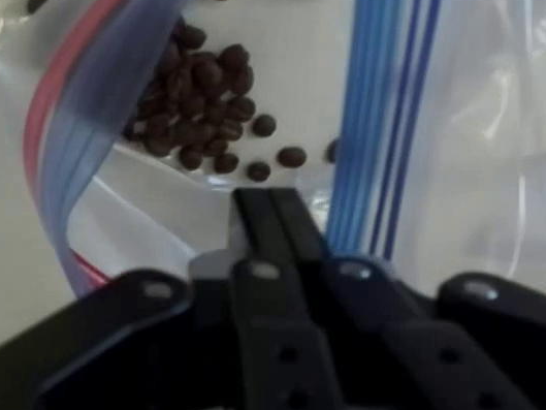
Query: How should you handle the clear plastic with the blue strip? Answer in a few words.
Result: Gently, without spilling the contents.
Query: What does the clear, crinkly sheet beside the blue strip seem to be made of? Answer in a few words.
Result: Thin, flexible plastic.
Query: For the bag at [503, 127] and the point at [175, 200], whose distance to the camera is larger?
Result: the bag at [503, 127]
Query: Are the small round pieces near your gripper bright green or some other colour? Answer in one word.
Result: Brown
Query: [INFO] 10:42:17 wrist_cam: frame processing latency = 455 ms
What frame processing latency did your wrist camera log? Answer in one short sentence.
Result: The logged frame processing latency was 455 ms.
